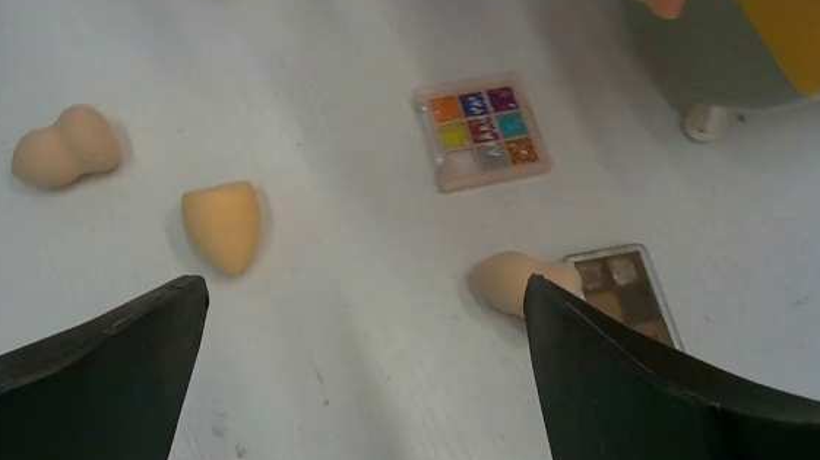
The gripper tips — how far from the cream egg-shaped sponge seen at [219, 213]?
16.3 cm
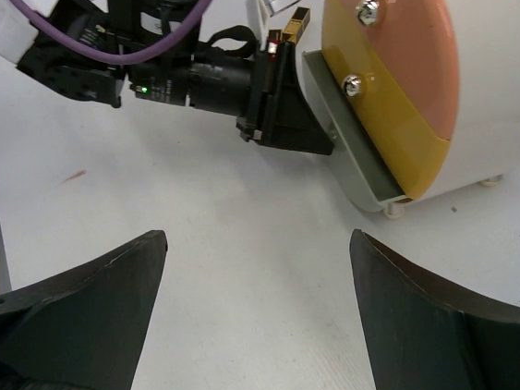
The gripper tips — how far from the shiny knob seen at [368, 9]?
21.4 cm
